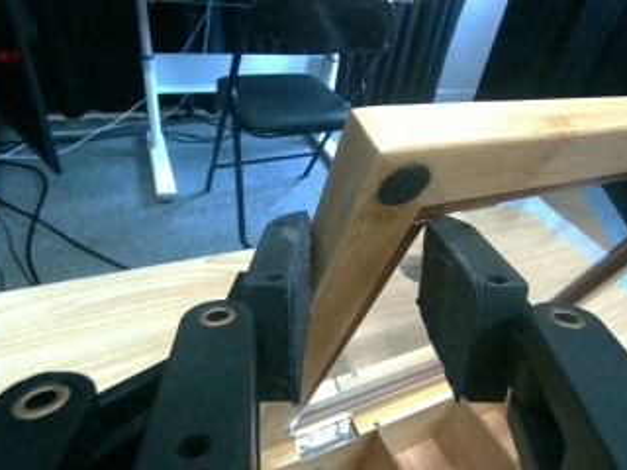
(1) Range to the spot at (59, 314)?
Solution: 391mm
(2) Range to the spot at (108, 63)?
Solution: 1804mm
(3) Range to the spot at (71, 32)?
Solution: 1693mm
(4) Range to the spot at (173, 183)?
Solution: 1552mm
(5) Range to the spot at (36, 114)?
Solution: 1261mm
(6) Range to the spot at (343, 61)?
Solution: 1956mm
